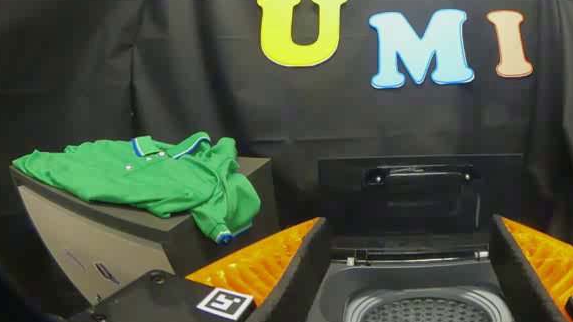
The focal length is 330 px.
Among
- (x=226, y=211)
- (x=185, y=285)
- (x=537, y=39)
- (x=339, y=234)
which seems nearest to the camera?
(x=185, y=285)

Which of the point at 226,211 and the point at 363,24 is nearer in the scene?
the point at 226,211

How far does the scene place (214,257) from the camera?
37.9 centimetres

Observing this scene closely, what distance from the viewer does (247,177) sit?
19.13 inches

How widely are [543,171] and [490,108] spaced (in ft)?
1.229

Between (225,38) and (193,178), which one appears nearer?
(193,178)

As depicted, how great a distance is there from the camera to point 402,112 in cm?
102.8

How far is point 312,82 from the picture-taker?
1096 millimetres

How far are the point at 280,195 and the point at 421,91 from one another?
2.111ft

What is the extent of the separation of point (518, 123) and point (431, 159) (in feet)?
2.476

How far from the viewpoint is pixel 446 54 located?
0.964 meters

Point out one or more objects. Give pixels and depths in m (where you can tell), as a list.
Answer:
- green shirt (154, 181): 0.384 m
- cabinet (99, 241)

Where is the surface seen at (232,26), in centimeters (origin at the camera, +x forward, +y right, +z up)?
(110.4, -23.1, 53.1)

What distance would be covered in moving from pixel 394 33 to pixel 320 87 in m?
0.339

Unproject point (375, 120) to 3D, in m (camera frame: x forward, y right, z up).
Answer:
(1.054, 0.296, 0.154)

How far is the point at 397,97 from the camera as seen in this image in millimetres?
1027

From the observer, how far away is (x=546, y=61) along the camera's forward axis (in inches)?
34.65

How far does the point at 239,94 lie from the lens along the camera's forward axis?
1139 mm
